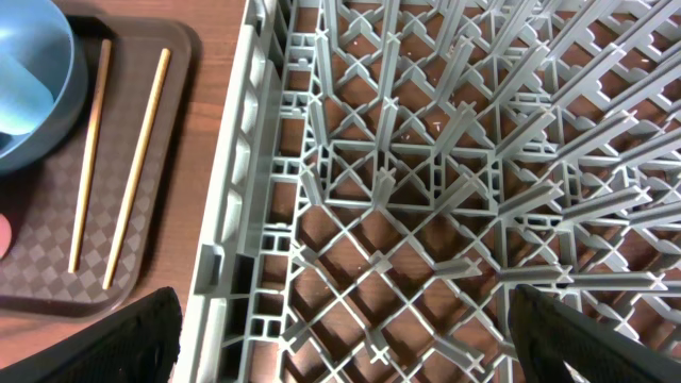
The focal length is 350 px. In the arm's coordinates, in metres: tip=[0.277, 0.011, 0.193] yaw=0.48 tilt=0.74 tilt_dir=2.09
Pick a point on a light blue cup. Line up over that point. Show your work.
Light blue cup: at (44, 67)
Going straight down, the gripper lands at: (347, 306)
Error right in the picture ≈ -0.317 m
Error up in the picture ≈ 0.236 m
Picture right, in the arm's axes = (cos(yaw), sin(yaw)) = (cos(0.48), sin(0.48)) = (0.887, 0.462)
Picture up, in the arm's axes = (-sin(yaw), cos(yaw)) = (-0.462, 0.887)
Move = error right · picture right + error up · picture up = -0.317 · (0.887, 0.462) + 0.236 · (-0.462, 0.887) = (-0.390, 0.063) m
Goal = tip + move = (0.277, 0.011) + (-0.390, 0.063) = (-0.113, 0.074) m
Distance to move = √((-0.390)² + 0.063²) = 0.395 m
Lined up before moving (within 0.02 m)? 0.395 ≥ 0.02, so no
